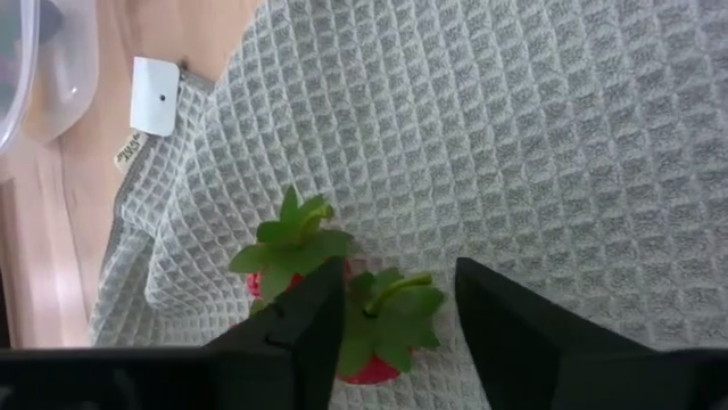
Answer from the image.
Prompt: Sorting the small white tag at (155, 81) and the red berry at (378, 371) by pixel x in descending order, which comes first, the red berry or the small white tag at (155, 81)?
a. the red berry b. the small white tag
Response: a. the red berry

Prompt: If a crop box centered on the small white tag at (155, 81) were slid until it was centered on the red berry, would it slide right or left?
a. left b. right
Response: b. right

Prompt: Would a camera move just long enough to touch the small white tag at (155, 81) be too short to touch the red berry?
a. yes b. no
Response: b. no

